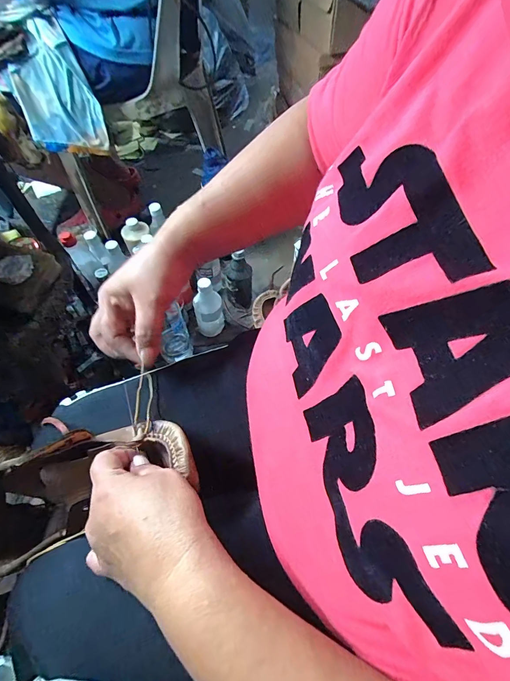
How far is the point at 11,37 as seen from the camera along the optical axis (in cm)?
64.1

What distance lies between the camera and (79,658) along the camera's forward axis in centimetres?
25.5

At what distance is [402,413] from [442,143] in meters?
0.126

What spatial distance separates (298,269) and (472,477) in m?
0.152

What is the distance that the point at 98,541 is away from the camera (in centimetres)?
22.8

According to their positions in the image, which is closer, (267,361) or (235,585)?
(235,585)

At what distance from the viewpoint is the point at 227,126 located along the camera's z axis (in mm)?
1466

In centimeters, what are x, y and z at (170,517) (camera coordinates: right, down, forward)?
(-5.3, 11.1, 21.1)

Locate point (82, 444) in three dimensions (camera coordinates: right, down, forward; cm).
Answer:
(-14.6, 8.8, 28.7)

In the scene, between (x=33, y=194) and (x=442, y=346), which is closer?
(x=442, y=346)

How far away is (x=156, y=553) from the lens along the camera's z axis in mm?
201

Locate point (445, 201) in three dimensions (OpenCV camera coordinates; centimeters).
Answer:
(8.6, -6.2, 15.4)

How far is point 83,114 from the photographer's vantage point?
2.435 feet

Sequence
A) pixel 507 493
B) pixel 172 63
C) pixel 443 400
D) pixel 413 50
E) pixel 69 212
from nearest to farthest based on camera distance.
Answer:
1. pixel 507 493
2. pixel 443 400
3. pixel 413 50
4. pixel 172 63
5. pixel 69 212

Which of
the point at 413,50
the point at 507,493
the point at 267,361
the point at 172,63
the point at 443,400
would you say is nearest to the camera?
the point at 507,493

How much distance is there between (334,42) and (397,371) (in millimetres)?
974

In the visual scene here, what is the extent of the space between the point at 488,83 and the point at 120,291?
279mm

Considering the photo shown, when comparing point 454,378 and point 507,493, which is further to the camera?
point 454,378

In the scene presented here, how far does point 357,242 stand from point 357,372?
0.217 feet

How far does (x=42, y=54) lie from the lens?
661 mm

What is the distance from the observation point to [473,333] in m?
0.134

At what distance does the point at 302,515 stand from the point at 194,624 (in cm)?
7.8

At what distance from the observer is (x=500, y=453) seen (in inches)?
4.40
